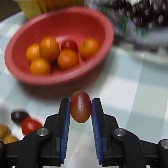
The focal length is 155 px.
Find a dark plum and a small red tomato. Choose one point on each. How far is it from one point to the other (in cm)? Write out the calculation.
Dark plum: at (19, 115), depth ≈ 21.0 cm
Small red tomato: at (80, 106), depth ≈ 11.6 cm
Gap across the image ≈ 10.1 cm
Depth gap = 21.0 - 11.6 = 9.4 cm
Straight-line distance = sqrt(gap across the image^2 + depth gap^2) = sqrt(10.1^2 + 9.4^2) = 13.8 cm
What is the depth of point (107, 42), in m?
0.230
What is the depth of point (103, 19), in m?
0.271
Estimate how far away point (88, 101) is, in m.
0.121
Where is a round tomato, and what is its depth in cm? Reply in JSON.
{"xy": [30, 125], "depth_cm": 19.2}
